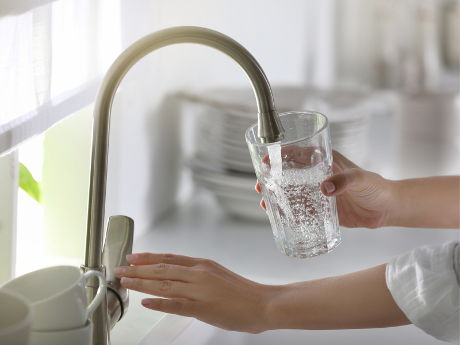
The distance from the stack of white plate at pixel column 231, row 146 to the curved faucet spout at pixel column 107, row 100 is 48.8 cm.
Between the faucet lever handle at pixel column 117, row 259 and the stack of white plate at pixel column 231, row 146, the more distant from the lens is the stack of white plate.
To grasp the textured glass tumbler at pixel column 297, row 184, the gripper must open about 6.9 cm.
